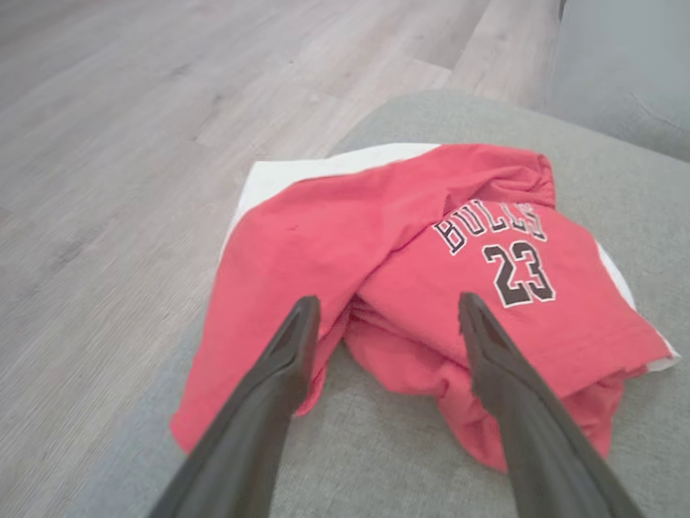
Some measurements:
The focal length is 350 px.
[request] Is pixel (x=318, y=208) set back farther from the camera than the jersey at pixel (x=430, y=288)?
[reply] yes
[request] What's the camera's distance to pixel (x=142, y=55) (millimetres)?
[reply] ~1046 mm
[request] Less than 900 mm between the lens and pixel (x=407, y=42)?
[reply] no
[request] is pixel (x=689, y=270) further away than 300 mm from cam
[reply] no
